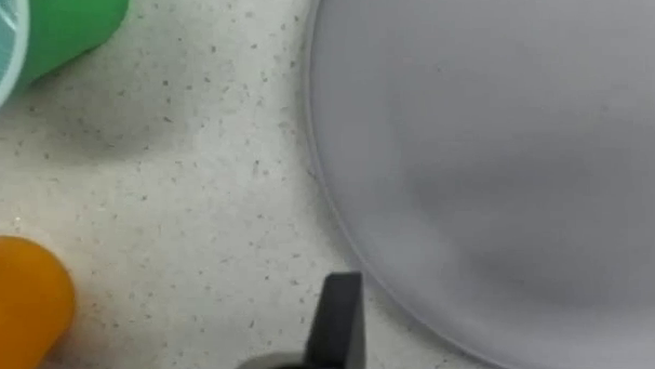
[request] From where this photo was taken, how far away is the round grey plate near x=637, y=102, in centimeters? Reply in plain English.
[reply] The estimated depth of the round grey plate near x=637, y=102 from the camera is 32.2cm.
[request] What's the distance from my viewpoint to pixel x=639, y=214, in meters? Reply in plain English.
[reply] Along the camera's viewing axis, pixel x=639, y=214 is 0.335m out.
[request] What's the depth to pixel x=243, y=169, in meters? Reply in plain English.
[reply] The z-distance from the camera to pixel x=243, y=169 is 0.361m.
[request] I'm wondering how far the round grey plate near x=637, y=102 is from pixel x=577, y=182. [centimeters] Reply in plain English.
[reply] The 3D distance between pixel x=577, y=182 and the round grey plate near x=637, y=102 comes to 4.2cm.
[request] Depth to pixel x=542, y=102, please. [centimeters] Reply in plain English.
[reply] In this image, the depth of pixel x=542, y=102 is roughly 32.8cm.
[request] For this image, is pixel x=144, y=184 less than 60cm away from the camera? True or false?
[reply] True.
